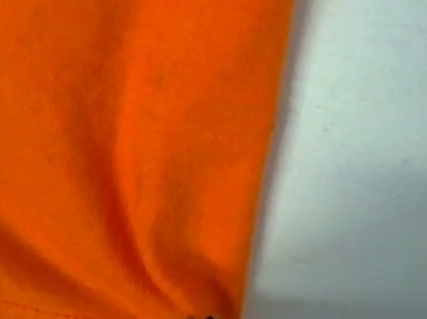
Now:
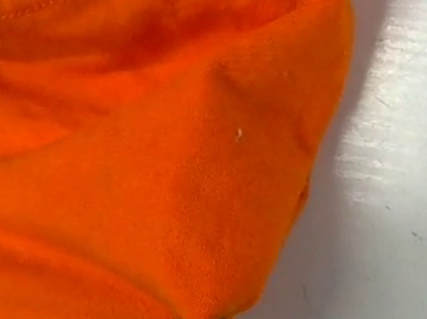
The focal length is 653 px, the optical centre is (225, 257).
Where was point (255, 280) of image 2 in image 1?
moved
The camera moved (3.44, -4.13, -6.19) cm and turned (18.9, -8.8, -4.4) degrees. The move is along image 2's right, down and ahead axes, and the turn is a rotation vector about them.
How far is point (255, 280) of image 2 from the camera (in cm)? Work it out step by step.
Match in image 1: it moved, so can't triangulate
Depth by eye ≈ 15.2 cm
